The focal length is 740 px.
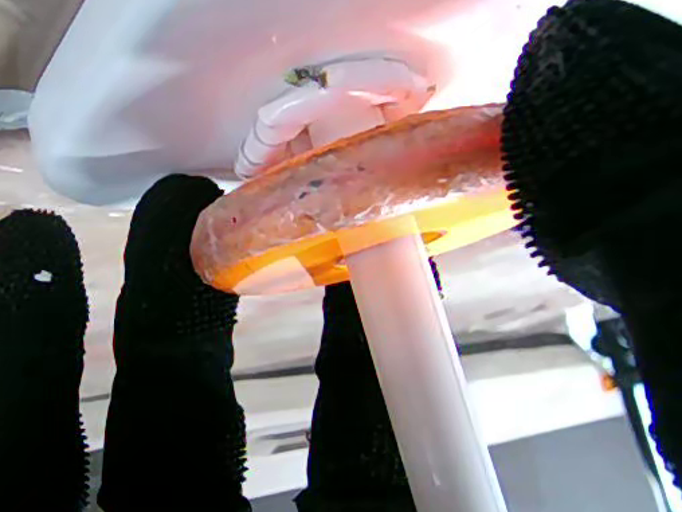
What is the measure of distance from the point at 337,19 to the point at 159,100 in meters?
0.023

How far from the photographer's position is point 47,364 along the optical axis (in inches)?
3.83

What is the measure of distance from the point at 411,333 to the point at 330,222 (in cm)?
1.5

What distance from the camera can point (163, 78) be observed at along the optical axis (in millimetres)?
82

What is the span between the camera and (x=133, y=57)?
7.8 centimetres

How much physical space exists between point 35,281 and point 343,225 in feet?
0.150

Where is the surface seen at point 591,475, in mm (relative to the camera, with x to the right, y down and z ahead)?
(271, 248, 927)

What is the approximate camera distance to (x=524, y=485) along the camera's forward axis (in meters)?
0.832

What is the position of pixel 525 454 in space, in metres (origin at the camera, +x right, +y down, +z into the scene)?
(0.186, 0.211, 0.854)

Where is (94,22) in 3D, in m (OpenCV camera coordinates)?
(-0.028, -0.027, 0.079)

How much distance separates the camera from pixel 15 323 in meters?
0.096

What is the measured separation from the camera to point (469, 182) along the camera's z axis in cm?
8.2

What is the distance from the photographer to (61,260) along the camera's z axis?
101mm

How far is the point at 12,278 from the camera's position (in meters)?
0.097

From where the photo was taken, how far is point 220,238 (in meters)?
0.090
